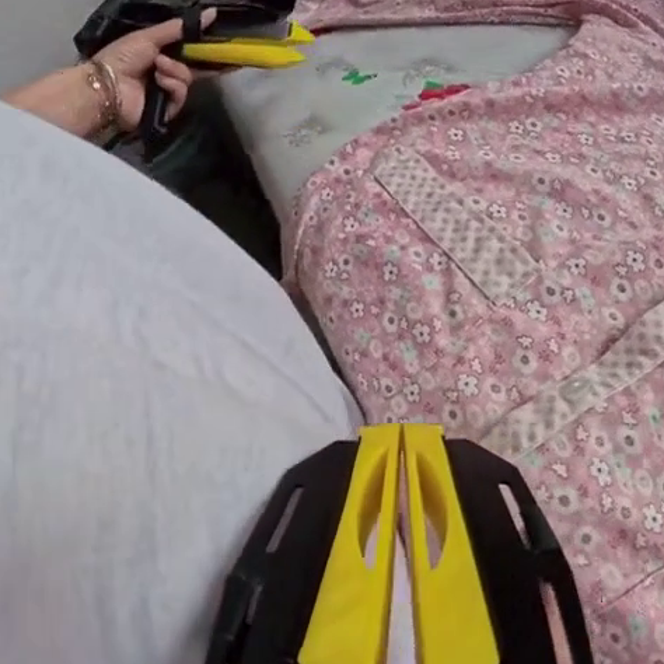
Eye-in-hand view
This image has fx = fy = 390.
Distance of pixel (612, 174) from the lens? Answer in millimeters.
203 mm.
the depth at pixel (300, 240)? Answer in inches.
11.0 in.
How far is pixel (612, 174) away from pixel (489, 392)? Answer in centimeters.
16.7 cm.
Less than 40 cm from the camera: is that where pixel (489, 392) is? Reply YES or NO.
YES.
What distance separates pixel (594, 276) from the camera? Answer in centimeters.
18.2 cm.
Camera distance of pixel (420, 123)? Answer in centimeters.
26.9 cm.
